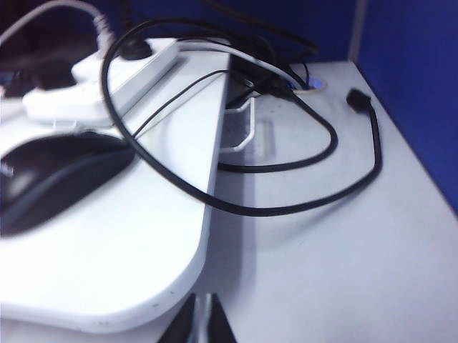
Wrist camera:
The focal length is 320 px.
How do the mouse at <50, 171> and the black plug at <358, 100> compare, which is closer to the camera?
The mouse
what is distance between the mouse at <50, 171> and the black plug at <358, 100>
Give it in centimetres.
34.9 cm
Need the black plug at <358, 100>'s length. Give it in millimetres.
34 mm
